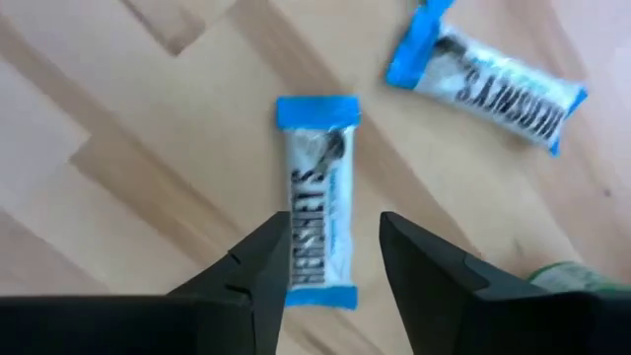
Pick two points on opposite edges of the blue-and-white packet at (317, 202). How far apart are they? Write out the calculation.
Real span: about 9.2 cm
Edge pixels: (317, 96), (317, 305)
Apparent span = 305 - 96 = 209 px
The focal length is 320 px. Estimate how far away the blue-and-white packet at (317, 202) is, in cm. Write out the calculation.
Distance = focal length * real span / apparent span = 320 * 9.2 / 209 = 14.1 cm
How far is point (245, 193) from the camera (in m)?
0.14
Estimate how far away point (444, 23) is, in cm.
13.8
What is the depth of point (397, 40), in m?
0.14
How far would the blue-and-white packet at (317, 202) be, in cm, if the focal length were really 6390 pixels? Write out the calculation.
Distance = focal length * real span / apparent span = 6390 * 9.2 / 209 = 281.3 cm
